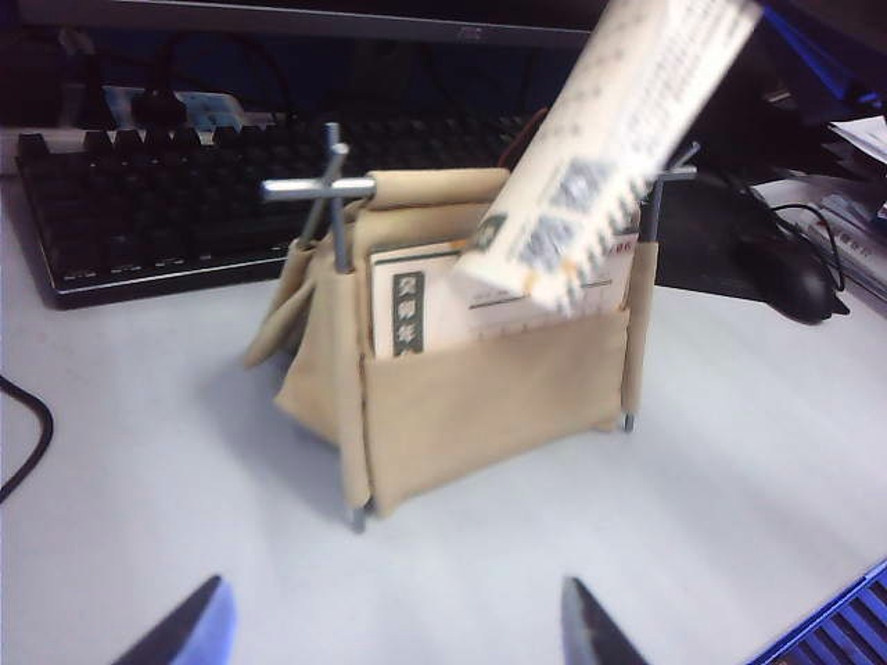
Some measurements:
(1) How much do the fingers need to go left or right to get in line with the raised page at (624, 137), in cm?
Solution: 6.5 right
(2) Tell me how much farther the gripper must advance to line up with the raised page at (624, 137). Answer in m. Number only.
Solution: 0.156
